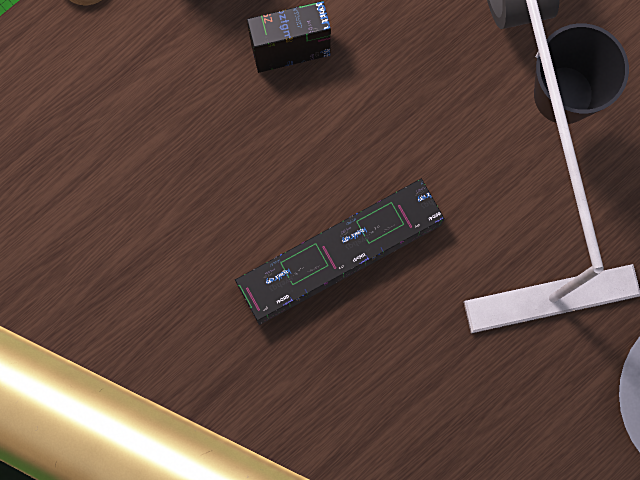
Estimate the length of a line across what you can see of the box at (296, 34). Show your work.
Physical size ≈ 7.1 cm
Edges: (251, 46), (329, 27)
Size in pixels = √((329 - 251)² + (46 - 27)²) = 80 px
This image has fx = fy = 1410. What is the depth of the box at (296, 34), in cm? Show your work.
Distance = focal length × physical size / size in pixels = 1410 × 7.1 / 80 = 125.1 cm
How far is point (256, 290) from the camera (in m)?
1.267
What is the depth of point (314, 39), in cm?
127.6
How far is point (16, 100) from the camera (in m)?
1.336
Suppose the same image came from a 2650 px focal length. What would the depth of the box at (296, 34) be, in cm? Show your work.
Distance = focal length × physical size / size in pixels = 2650 × 7.1 / 80 = 235.2 cm
